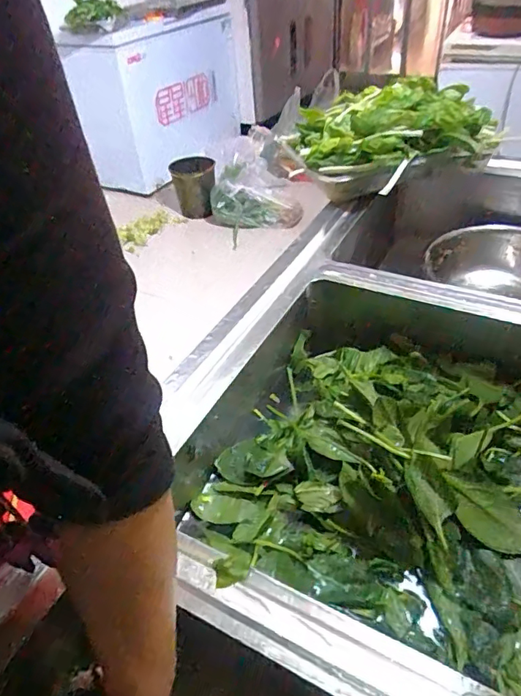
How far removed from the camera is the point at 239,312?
0.620 m

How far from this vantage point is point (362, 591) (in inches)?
17.97

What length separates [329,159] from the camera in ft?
2.631

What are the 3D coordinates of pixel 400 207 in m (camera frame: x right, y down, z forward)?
(0.264, -0.265, 0.910)

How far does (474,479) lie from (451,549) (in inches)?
3.20

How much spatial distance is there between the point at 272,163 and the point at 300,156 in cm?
198.3

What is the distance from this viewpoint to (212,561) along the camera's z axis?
390 mm

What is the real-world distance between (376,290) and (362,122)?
34.5 cm

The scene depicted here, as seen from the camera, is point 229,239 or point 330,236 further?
point 229,239

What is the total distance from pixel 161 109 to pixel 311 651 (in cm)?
254.0

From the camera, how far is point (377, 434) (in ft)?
1.703

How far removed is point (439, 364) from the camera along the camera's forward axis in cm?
62.7

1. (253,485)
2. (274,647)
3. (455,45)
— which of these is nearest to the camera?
(274,647)

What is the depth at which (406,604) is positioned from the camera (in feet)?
1.453

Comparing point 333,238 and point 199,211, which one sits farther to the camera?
point 199,211

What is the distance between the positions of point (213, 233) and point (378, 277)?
1745 mm

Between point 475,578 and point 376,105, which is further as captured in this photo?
point 376,105

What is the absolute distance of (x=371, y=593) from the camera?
454 mm

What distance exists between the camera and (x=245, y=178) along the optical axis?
218.6 centimetres

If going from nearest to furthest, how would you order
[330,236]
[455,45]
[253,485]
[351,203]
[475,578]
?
[475,578], [253,485], [330,236], [351,203], [455,45]

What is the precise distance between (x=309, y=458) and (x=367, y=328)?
0.818 feet

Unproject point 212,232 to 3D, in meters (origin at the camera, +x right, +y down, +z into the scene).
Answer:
(-0.226, -0.549, 2.303)

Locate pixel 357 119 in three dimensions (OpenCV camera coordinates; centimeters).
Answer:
(16.7, -39.3, 82.7)
